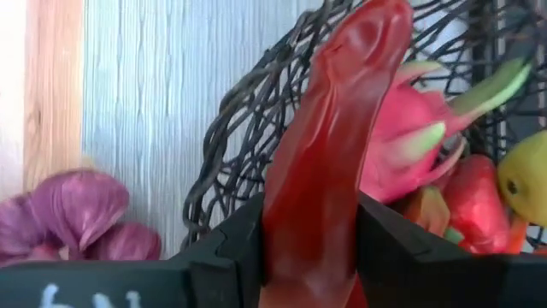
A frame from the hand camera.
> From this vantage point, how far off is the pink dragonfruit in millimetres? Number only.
181
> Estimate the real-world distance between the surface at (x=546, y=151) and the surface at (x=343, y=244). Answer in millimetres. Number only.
189
